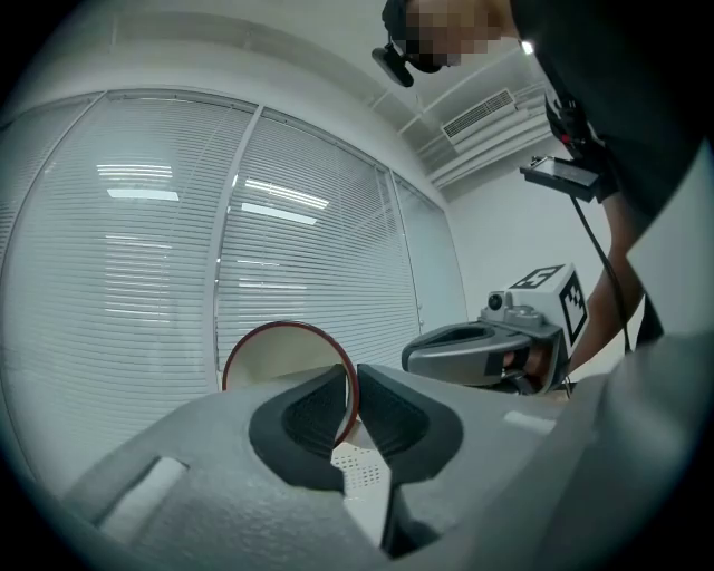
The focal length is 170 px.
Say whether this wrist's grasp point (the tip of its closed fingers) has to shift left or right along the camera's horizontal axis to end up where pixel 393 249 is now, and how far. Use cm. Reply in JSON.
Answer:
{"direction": "right", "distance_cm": 23.9}

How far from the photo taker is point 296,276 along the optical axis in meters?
0.645

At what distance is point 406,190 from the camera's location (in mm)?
1437

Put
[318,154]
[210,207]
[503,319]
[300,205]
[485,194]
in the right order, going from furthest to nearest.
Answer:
1. [485,194]
2. [318,154]
3. [300,205]
4. [210,207]
5. [503,319]

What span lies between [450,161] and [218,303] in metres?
2.842

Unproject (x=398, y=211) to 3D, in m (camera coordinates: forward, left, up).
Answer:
(1.232, -0.339, 0.561)

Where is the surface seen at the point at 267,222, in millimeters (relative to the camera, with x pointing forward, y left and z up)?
(611, 354, 245)

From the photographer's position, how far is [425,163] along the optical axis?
2052mm

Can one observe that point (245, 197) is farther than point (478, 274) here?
No

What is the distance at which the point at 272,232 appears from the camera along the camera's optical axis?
2.030ft

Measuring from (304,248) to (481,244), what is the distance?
2.097 metres

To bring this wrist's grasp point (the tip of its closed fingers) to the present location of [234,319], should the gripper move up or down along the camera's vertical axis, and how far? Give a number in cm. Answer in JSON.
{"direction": "down", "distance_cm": 6.6}

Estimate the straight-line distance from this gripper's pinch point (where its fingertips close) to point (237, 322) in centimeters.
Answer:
54.4

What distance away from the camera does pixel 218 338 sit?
42.8cm

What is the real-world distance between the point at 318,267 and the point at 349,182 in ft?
2.102

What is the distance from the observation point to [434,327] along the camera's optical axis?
1164 millimetres

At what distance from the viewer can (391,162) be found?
1382 millimetres

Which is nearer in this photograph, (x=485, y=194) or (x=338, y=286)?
(x=338, y=286)

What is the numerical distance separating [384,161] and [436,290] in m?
1.225

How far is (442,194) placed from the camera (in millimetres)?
2112

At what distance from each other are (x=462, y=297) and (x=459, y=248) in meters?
0.659

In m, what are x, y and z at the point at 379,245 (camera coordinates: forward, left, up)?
(0.992, -0.148, 0.225)

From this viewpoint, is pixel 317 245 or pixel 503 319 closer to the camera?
pixel 503 319

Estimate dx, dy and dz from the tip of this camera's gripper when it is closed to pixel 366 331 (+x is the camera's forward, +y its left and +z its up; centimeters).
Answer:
(67.8, -4.5, -18.1)

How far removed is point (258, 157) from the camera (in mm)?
626

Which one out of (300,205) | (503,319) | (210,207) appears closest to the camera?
(503,319)

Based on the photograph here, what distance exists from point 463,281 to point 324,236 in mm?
1859
